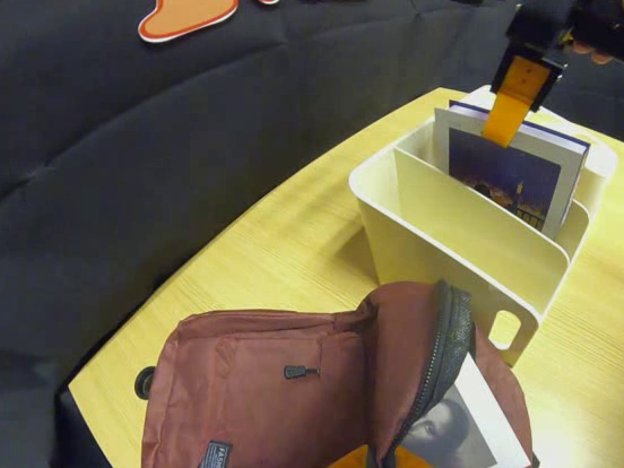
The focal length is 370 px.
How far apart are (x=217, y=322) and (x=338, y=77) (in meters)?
0.51

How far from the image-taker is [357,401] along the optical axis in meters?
0.29

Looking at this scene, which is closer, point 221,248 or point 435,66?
point 221,248

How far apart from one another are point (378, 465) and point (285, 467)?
206 mm

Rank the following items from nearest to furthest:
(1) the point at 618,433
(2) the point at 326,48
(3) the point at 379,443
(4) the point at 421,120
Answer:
1. (3) the point at 379,443
2. (1) the point at 618,433
3. (2) the point at 326,48
4. (4) the point at 421,120

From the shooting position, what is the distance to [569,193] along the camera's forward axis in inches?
11.22

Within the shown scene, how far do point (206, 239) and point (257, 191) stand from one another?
0.416 feet

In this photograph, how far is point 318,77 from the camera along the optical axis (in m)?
0.56

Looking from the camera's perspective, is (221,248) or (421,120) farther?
(421,120)

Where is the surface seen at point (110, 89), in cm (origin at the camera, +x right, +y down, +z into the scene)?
(-21.3, -18.3, 31.0)

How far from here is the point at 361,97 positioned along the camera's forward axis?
691 mm

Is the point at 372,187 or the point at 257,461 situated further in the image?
the point at 372,187

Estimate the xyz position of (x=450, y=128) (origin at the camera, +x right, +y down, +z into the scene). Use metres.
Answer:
(0.138, -0.133, 0.350)

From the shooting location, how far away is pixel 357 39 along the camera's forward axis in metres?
0.56

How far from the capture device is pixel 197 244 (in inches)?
22.67

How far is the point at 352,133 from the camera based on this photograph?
2.470ft

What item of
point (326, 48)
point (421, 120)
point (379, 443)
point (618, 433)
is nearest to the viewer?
point (379, 443)

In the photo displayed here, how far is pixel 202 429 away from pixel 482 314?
301 millimetres

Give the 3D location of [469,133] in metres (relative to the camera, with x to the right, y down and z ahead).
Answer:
(0.153, -0.124, 0.334)

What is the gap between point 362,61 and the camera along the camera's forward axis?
613 mm

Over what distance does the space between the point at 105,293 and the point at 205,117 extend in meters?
0.30

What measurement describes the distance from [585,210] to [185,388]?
0.48 metres

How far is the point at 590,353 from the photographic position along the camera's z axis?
12.68 inches
